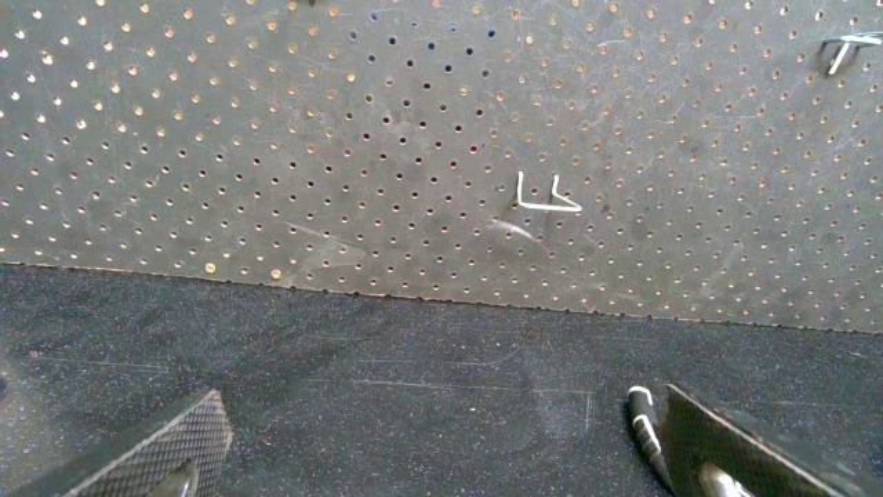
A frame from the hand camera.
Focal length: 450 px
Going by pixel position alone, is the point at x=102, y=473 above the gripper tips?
no

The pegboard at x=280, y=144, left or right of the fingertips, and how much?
12.5 cm to the left

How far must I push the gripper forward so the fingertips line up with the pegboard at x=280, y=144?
approx. 24.4 cm

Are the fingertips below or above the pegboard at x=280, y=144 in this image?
below

